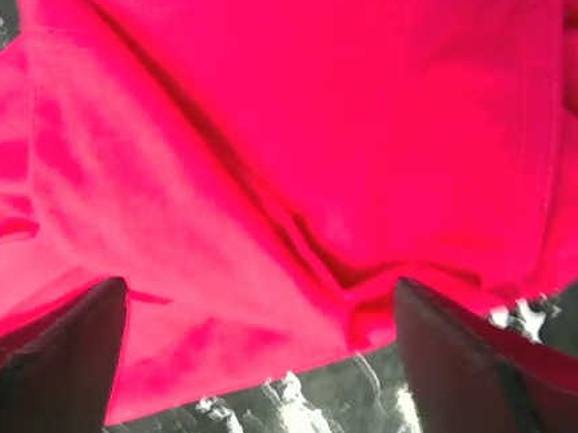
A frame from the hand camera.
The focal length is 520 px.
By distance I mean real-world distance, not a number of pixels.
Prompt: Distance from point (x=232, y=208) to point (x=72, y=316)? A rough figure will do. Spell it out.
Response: Ten centimetres.

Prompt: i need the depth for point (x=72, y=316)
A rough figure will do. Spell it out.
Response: Eleven centimetres.

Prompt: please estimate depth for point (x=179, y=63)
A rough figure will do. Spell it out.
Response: Twenty centimetres.

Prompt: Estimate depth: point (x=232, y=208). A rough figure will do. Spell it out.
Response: Twenty centimetres.

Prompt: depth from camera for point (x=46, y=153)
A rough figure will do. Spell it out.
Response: Twenty-one centimetres.

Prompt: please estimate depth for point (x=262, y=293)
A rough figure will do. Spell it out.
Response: Twenty-one centimetres.

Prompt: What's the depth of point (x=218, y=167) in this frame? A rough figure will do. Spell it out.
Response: Twenty centimetres.

